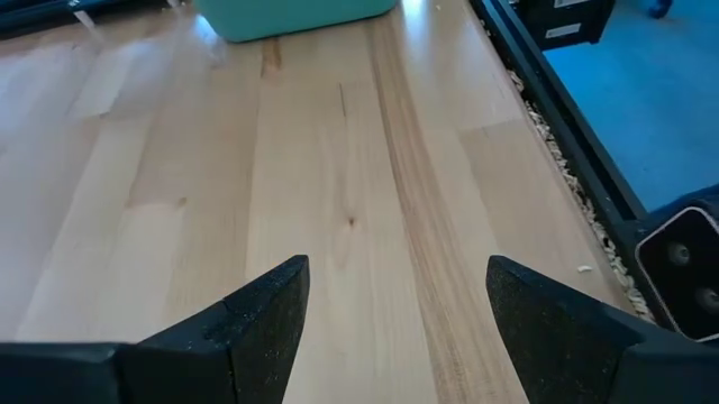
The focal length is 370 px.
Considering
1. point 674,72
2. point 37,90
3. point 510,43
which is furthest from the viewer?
point 674,72

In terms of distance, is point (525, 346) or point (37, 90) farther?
point (37, 90)

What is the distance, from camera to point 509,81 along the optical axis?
0.259m

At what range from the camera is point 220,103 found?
0.299 m

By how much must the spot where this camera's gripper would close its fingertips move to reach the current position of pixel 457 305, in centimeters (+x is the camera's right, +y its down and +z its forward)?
(3.7, 3.0, 6.9)

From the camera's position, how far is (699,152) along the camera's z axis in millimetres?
1011

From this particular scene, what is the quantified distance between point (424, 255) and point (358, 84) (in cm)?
15.3

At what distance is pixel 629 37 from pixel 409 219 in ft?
5.316

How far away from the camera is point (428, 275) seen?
19.0cm

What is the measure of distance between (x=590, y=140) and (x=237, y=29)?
29.9 cm

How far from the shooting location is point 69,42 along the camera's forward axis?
0.408m

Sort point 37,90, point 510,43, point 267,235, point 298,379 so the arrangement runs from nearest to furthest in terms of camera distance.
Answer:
point 298,379 < point 267,235 < point 510,43 < point 37,90

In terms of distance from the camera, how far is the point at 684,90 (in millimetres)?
1150

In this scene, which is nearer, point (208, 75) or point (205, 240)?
point (205, 240)

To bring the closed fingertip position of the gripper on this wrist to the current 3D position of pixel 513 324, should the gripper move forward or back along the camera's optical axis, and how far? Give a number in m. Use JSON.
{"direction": "back", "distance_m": 0.020}

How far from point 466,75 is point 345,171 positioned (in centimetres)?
11.9

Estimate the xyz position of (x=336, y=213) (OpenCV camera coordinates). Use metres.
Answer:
(-0.016, 0.005, 0.220)

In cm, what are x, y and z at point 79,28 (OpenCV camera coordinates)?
(-33.3, -20.8, 42.2)

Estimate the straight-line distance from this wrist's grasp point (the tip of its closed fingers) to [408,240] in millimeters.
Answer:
94

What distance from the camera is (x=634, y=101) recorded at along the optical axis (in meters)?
1.159

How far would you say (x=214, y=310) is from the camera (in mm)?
70

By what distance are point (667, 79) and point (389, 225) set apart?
4.798 ft

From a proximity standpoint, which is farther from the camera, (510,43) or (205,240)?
(510,43)

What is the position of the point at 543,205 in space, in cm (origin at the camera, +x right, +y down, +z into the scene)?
(10.0, 0.0, 20.1)

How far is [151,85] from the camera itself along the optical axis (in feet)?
1.087

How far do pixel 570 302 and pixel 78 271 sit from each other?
274 millimetres

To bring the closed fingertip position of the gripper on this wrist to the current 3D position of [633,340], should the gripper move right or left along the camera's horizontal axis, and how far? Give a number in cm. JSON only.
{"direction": "right", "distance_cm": 3.4}
